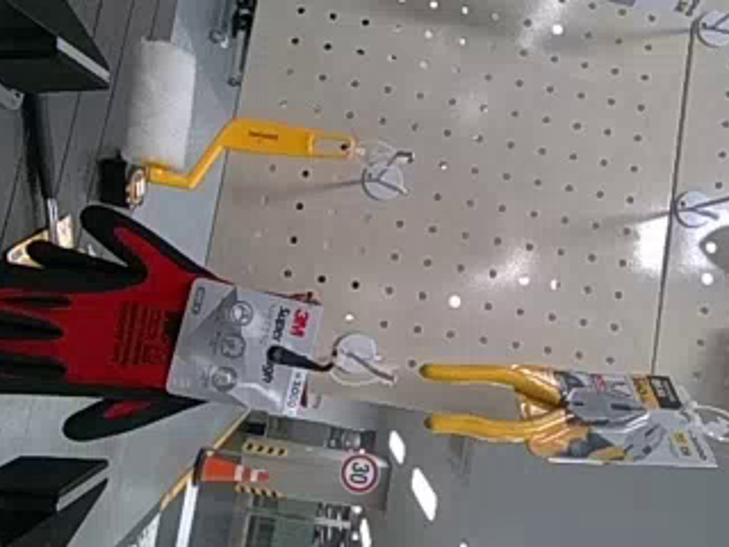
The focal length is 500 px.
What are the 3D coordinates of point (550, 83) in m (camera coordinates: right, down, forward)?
(0.167, -0.172, 0.447)

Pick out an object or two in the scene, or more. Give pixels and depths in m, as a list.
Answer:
- gloves [85, 320]: 0.299 m

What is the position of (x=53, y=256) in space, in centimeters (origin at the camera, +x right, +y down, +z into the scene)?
(-19.8, -1.1, 30.7)

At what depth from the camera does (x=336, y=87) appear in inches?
16.95

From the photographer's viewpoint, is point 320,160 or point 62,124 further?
point 62,124

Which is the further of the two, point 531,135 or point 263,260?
point 531,135

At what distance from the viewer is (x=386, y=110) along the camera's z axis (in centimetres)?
43.3

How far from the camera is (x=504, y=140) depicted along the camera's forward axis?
1.441 ft

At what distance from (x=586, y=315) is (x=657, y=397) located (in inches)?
3.57

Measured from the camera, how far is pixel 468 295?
426 millimetres

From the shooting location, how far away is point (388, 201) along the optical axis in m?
0.426

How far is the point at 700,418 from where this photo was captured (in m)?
0.361

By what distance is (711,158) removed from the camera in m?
0.454

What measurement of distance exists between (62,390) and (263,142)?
208 millimetres

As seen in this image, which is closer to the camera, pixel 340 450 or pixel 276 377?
pixel 276 377

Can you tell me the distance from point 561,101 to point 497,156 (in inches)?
3.13

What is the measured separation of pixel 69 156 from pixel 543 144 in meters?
0.600

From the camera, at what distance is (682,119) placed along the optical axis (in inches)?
17.92
